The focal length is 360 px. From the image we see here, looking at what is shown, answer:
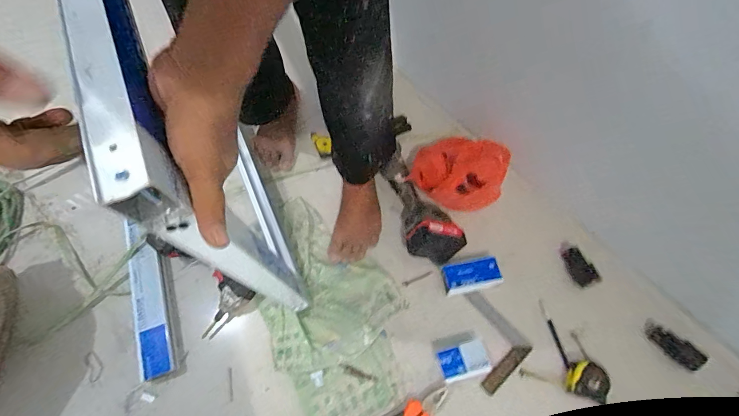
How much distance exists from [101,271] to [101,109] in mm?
732

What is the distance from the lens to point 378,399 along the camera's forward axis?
68.1 cm

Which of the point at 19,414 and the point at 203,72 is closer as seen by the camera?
the point at 203,72

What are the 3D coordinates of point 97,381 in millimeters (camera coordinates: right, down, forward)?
(-546, 347, 715)

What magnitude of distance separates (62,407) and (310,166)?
2.311ft

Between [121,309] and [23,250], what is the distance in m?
0.303

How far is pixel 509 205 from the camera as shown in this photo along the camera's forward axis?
0.873 m

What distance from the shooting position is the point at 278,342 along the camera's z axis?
727 mm

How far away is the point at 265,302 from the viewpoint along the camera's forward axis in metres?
0.760

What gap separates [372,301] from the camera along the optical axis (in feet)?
2.502

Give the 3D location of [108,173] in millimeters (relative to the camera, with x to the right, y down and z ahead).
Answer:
(-167, -22, 227)

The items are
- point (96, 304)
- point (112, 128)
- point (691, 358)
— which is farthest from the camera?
point (96, 304)

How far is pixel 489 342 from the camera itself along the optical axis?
71.9 cm

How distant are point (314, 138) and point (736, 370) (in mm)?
976

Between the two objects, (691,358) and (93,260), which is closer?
(691,358)

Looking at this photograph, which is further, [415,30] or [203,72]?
[415,30]

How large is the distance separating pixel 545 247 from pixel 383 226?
1.221ft

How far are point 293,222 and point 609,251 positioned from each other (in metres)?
0.690

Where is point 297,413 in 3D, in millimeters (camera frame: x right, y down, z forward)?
(-137, 392, 680)

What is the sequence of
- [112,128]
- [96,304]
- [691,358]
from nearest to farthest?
1. [112,128]
2. [691,358]
3. [96,304]

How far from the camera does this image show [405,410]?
669 mm

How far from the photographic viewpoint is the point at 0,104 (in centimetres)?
20.2

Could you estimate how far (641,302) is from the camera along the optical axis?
71.5cm
